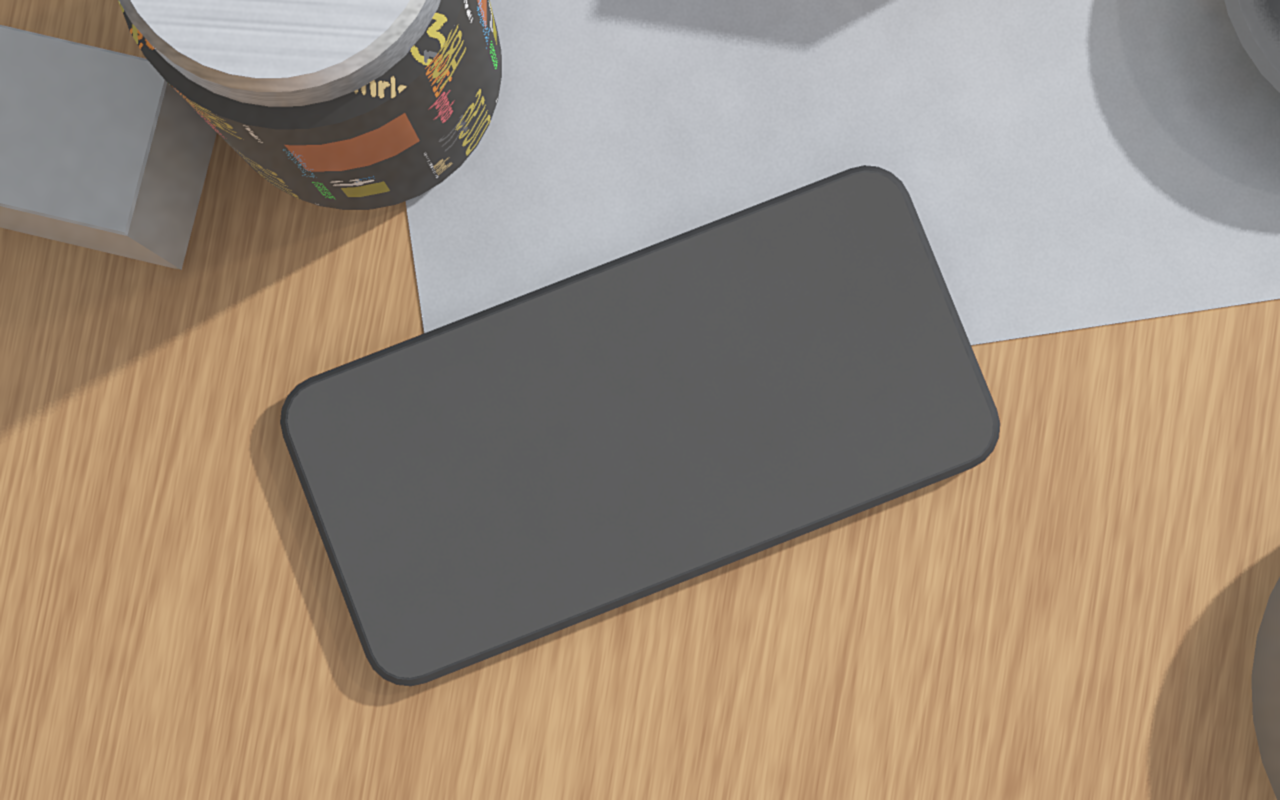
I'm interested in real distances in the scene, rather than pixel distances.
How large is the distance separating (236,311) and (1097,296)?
7.81 inches

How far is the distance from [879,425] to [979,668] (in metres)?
0.060

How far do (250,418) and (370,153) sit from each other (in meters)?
0.085

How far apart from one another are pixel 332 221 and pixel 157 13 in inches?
4.43

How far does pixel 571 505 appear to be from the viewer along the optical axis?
0.436 meters

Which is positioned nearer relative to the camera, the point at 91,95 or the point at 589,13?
the point at 91,95

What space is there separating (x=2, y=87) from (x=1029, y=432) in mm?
237

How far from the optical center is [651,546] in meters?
0.435

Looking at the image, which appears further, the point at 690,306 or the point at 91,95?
the point at 690,306

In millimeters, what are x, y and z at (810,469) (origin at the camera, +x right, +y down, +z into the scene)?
(38, 16, 436)

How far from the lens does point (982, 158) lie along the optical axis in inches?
17.74

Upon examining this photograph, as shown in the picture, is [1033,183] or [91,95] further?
[1033,183]

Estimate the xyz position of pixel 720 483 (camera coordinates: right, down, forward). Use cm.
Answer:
(1.8, 1.9, 43.6)

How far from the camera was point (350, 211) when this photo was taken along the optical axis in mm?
450

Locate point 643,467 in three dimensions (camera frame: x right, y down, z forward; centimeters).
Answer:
(0.1, 1.5, 43.7)

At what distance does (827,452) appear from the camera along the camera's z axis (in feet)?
1.433

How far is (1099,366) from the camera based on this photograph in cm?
44.7

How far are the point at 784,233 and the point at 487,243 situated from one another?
0.068 meters

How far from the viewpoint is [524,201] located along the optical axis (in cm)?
45.0

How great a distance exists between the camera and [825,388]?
43.8 centimetres

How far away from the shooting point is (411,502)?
436 mm
